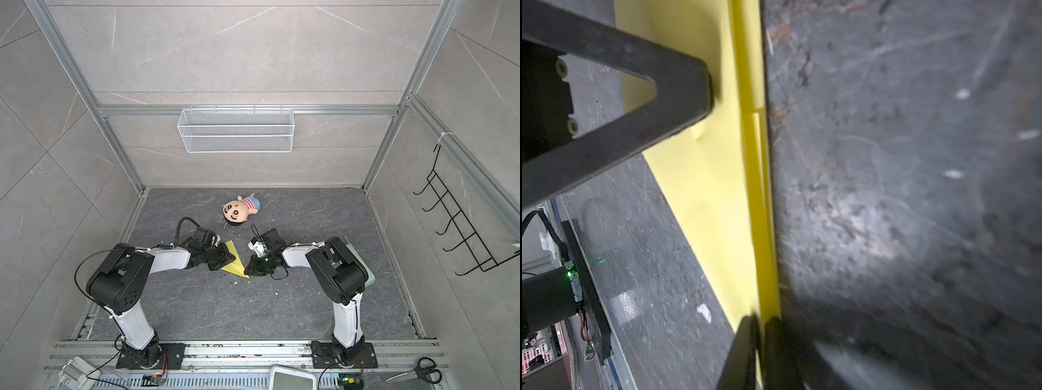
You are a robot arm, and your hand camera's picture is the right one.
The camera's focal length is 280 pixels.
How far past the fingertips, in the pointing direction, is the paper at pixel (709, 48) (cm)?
3.6cm

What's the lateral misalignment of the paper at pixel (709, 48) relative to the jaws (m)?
Left 0.016m

